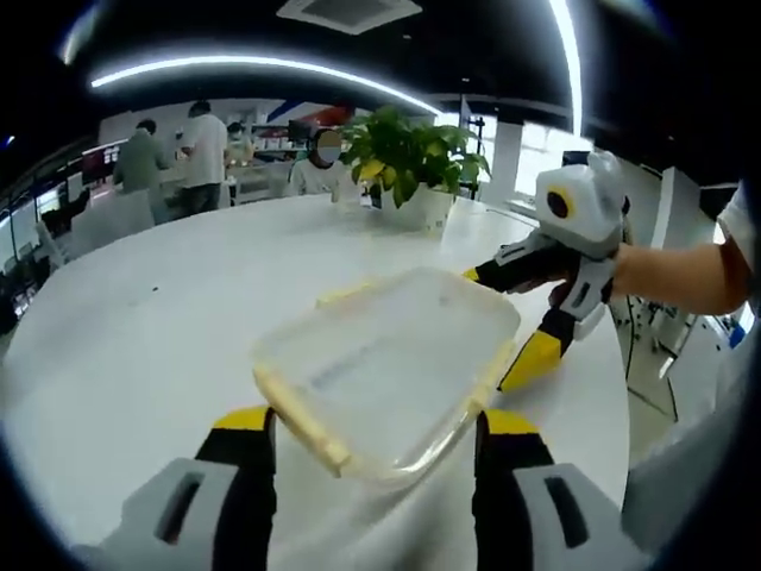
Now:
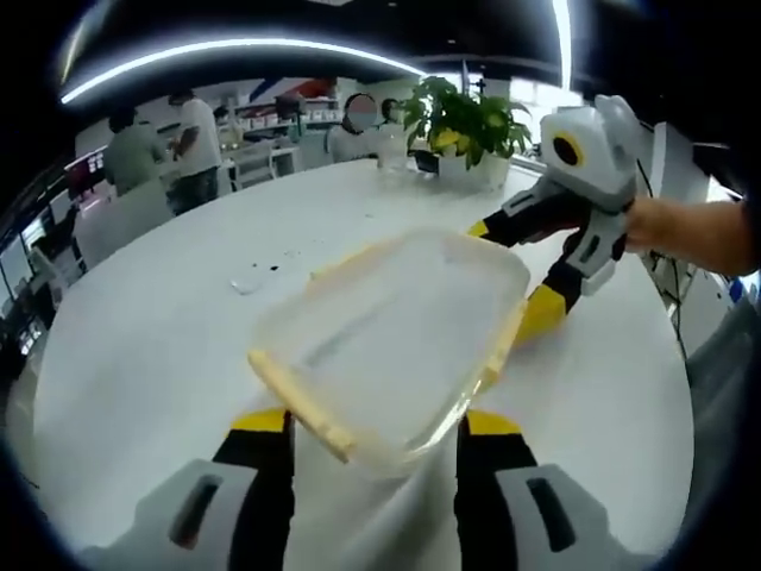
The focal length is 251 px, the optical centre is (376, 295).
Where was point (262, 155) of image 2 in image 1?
[264, 177]
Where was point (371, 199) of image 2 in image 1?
[286, 234]
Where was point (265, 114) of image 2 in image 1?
[281, 136]
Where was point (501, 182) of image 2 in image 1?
[439, 220]
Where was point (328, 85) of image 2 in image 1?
[346, 115]
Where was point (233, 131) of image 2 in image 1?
[245, 148]
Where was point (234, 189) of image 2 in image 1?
[231, 206]
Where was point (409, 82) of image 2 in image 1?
[425, 120]
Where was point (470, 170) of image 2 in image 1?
[402, 206]
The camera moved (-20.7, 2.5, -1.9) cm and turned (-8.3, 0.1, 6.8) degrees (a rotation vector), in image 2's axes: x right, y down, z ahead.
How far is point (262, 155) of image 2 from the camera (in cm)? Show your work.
Match in image 1: (264, 177)
Lens distortion: too large to triangulate
Depth by eye ≈ 242.8 cm
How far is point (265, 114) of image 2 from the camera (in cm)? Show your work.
Match in image 1: (281, 136)
Lens distortion: too large to triangulate
Depth by eye ≈ 431.3 cm
